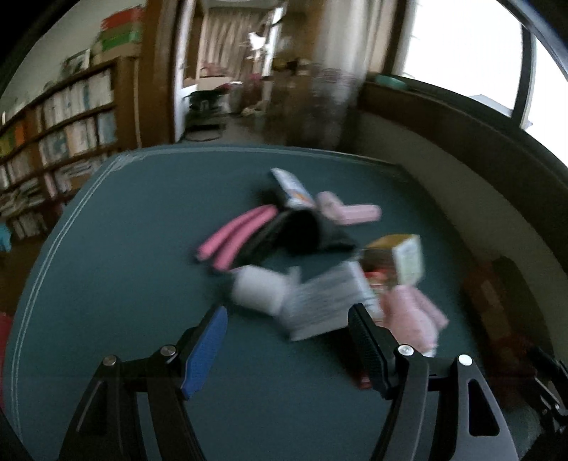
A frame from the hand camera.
Prompt: Tell me how far into the scene point x=196, y=314 sits, measured from the camera. Answer in cm. Digits only.
Response: 17.9

Prompt: Relative to the camera, is point x=162, y=201 farther off than point x=369, y=330? True or false?
Response: true

Prompt: Nearer to camera: point x=211, y=132, or point x=385, y=409?
Response: point x=385, y=409

Prompt: Which sits in front relative to the camera, point x=145, y=345 or point x=442, y=220?
Response: point x=145, y=345

